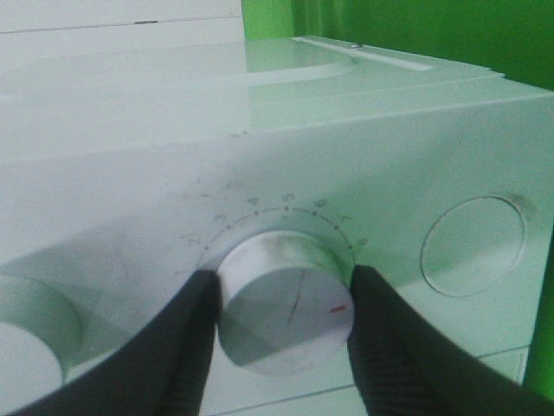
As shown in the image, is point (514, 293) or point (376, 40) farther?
point (376, 40)

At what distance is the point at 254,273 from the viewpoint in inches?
4.20

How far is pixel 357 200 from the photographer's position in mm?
121

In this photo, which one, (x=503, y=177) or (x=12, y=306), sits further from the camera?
(x=503, y=177)

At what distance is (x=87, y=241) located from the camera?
0.111 m

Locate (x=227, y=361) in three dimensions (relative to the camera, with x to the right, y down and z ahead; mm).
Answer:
(-16, 54, 137)

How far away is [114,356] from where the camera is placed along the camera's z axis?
0.075 metres

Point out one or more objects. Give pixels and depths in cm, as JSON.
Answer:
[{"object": "round flat button", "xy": [472, 245], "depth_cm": 13.5}]

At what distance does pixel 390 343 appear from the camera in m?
0.085

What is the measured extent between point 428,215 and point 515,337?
0.067 metres

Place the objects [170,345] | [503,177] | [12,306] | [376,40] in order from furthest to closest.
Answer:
[376,40]
[503,177]
[12,306]
[170,345]

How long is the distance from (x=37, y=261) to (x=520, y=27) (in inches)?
6.98

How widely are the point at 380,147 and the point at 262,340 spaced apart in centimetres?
6.0

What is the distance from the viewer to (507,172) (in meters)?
0.128

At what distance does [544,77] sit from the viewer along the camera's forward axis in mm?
152

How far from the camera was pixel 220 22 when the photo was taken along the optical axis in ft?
2.834

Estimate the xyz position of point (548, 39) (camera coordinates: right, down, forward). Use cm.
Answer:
(9.3, -5.2, 15.0)

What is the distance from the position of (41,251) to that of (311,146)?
0.073 meters
